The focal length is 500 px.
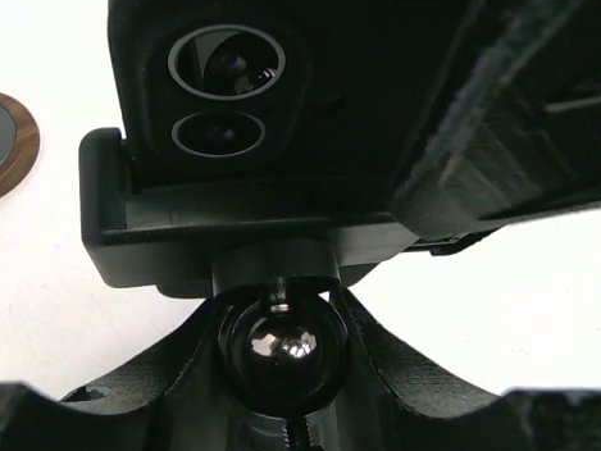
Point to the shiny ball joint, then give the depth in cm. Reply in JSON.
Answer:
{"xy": [283, 354], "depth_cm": 9.6}

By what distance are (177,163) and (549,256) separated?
0.956 feet

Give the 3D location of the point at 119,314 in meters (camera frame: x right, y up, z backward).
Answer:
(-0.100, -0.050, -0.275)

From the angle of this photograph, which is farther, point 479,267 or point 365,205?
point 479,267

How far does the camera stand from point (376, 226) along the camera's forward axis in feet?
0.32

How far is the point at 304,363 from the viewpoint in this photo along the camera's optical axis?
0.290 ft

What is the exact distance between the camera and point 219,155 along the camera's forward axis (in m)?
0.09

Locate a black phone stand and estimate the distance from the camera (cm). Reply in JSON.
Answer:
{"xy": [215, 226], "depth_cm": 9.0}

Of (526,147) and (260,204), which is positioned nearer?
(526,147)

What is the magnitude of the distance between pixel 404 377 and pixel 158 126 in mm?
56

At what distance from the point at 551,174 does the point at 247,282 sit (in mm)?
55

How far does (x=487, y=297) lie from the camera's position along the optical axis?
29.9cm

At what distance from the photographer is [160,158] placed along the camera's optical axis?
0.274 feet

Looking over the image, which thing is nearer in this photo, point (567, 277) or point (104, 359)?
point (104, 359)

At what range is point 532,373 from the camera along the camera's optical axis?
27.8cm

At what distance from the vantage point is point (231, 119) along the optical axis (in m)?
0.08

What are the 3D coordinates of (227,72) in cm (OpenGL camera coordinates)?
(-1.0, 2.1, -6.9)

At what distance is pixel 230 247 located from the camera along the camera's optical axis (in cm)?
9.7

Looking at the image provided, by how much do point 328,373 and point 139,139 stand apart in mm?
49
